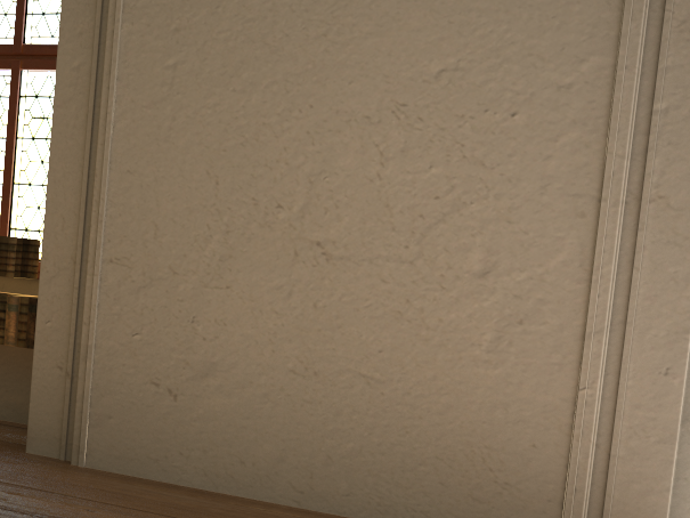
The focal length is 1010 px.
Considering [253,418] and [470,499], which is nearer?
[470,499]

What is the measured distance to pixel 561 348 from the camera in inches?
214

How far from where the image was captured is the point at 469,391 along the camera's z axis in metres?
5.58

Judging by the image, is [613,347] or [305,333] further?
[305,333]

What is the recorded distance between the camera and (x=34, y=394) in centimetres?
660

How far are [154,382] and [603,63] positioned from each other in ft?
10.4

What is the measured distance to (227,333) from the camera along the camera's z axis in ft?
19.9

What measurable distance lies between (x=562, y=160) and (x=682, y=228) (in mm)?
705

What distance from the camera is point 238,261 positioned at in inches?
239

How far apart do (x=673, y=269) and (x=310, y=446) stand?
2.22 m

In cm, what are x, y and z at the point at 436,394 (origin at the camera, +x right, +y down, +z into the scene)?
(51, 75, 564)

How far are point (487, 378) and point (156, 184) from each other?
2354 mm

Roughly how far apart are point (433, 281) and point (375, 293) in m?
0.34

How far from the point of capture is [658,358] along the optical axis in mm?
5370

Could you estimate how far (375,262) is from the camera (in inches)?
228

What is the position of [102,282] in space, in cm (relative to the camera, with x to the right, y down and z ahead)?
(-155, 15, 636)

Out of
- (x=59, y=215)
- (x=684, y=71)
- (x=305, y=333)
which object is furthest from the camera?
(x=59, y=215)

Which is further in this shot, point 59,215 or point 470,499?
point 59,215

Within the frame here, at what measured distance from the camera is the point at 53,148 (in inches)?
261

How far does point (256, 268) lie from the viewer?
6027 millimetres

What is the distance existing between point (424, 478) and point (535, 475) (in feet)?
2.00

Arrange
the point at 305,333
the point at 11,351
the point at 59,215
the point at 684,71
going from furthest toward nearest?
1. the point at 11,351
2. the point at 59,215
3. the point at 305,333
4. the point at 684,71

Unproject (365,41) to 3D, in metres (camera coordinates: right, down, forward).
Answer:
(0.11, -1.22, 5.88)
